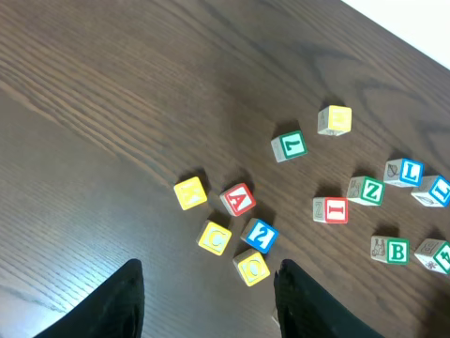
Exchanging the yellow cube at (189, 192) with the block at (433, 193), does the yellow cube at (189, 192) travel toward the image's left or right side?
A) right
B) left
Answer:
A) right
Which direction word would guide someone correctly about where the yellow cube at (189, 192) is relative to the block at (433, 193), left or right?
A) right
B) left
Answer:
B) left
